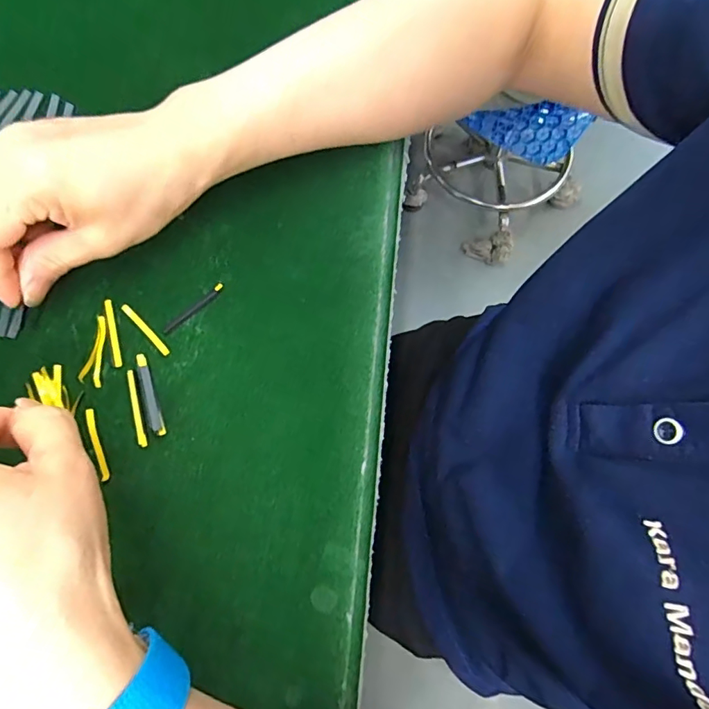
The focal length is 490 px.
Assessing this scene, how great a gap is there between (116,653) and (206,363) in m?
0.140

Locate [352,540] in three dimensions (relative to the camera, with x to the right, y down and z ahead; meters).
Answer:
(-0.001, 0.090, 0.234)

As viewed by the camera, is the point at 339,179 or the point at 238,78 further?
the point at 339,179

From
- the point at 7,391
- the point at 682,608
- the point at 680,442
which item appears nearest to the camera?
the point at 682,608

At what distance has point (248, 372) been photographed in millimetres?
258

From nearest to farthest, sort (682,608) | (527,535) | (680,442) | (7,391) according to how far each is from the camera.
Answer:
(682,608), (680,442), (7,391), (527,535)

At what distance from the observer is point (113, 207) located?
0.228 m

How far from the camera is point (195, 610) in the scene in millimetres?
226

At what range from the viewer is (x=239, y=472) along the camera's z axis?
24.3cm

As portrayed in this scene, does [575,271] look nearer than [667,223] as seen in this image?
No

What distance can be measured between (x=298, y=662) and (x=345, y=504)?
7.2 centimetres

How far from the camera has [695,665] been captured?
0.186 meters

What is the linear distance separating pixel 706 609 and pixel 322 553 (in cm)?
15.7

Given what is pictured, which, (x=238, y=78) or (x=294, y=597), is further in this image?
(x=238, y=78)

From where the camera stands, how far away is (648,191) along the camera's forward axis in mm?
236

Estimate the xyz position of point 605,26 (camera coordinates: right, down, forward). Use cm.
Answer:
(12.3, -16.1, 23.8)

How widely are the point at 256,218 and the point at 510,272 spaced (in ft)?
2.905

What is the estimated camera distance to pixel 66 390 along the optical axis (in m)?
0.255

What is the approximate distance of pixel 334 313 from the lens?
26.7 cm

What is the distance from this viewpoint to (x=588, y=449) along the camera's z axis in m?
0.254

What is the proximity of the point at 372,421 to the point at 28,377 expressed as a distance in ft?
0.599

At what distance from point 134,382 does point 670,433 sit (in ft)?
0.863

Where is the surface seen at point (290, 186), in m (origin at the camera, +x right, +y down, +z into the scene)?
(-0.038, -0.100, 0.289)
